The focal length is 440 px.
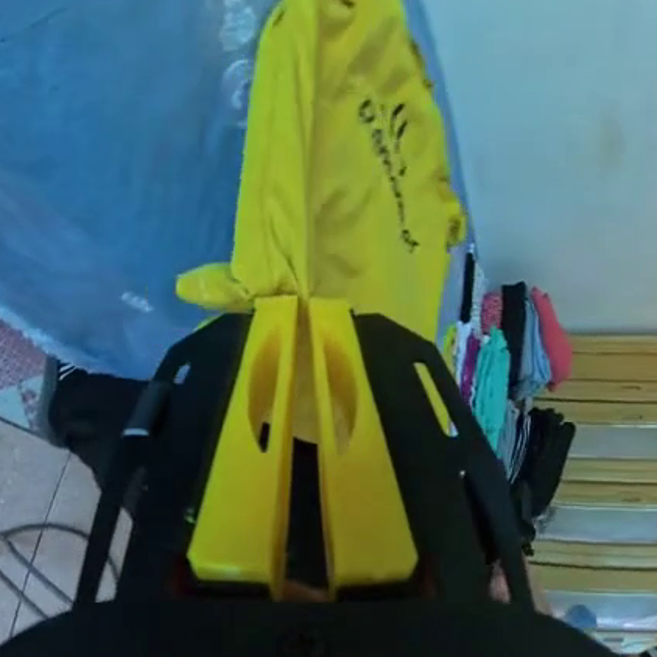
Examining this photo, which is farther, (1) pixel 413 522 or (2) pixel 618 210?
(2) pixel 618 210

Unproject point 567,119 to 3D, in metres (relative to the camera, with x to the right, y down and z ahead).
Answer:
(0.864, -0.739, 1.330)

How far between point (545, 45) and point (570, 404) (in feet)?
6.257

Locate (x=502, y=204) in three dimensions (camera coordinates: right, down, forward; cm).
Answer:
(75.0, -52.6, 175.6)

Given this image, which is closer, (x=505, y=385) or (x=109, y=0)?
(x=109, y=0)

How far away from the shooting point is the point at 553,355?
1.845m

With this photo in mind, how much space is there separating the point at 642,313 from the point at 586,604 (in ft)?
5.318

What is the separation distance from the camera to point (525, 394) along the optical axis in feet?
6.398

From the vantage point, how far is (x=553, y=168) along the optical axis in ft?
5.026

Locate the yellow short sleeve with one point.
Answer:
(337, 133)

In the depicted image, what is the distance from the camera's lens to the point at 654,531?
182.4 centimetres

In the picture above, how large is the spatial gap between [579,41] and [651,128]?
447mm

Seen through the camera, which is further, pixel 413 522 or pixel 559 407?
pixel 559 407

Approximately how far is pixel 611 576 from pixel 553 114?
7.333ft

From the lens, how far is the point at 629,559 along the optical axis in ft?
5.974

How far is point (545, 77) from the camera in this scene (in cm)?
122.0

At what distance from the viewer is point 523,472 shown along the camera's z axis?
1.681 metres

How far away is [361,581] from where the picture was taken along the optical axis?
0.062 m
